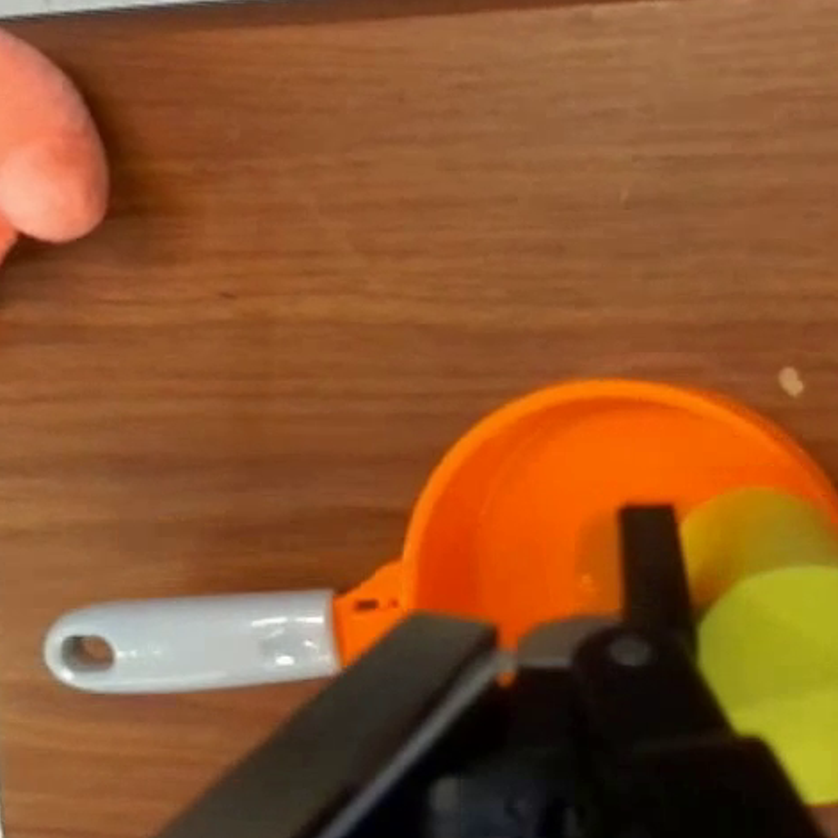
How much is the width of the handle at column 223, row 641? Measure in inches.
0.7 in
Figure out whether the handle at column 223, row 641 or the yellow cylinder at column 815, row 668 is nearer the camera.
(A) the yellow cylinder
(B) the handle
A
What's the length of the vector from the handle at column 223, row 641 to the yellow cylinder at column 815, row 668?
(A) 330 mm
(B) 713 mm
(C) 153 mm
C
